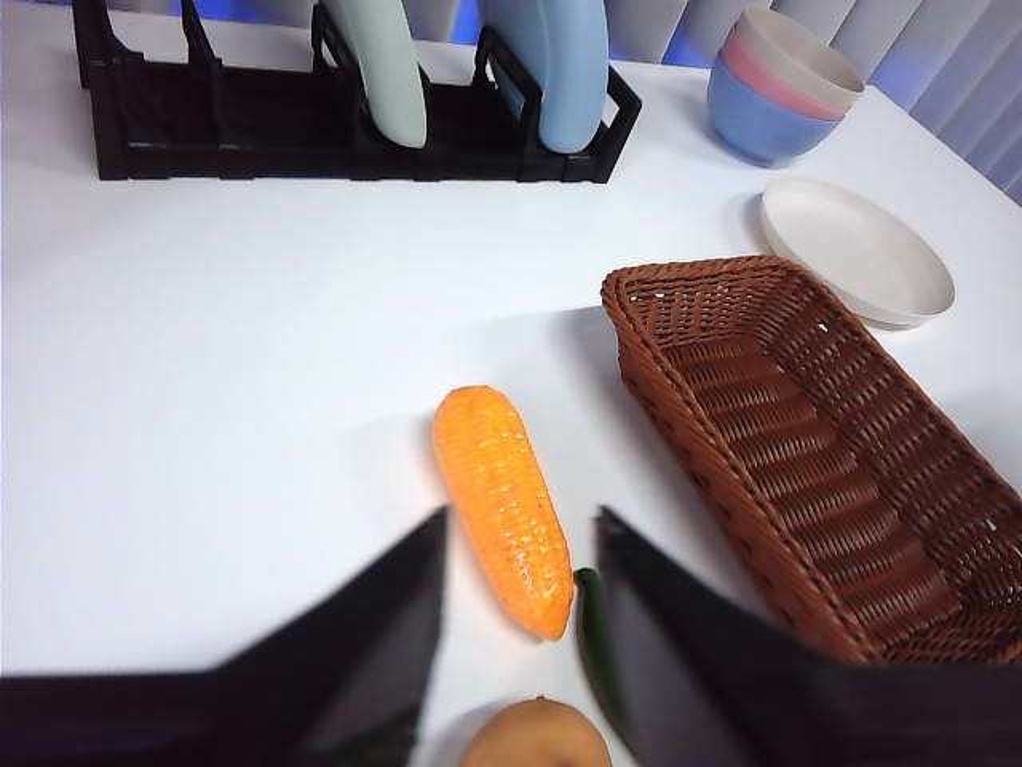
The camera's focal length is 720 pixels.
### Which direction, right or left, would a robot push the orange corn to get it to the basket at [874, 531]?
right

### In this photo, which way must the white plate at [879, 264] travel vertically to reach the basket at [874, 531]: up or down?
down

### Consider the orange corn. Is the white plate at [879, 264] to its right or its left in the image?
right

